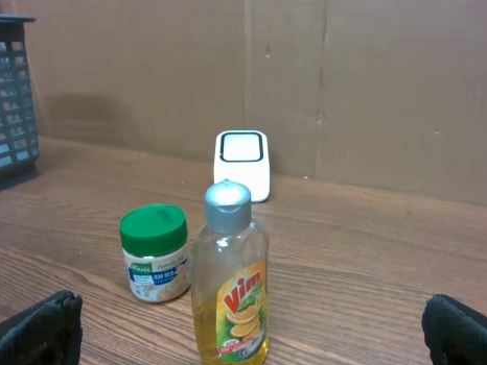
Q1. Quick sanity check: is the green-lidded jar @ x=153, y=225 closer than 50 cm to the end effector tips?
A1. yes

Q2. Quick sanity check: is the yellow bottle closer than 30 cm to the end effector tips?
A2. yes

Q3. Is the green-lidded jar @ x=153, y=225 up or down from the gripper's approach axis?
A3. down

